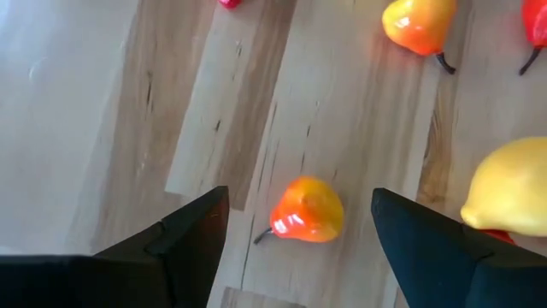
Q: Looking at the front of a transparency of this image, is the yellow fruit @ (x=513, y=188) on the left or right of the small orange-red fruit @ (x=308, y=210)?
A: right
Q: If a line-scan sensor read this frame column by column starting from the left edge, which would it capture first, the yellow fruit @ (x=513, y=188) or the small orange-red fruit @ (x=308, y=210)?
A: the small orange-red fruit
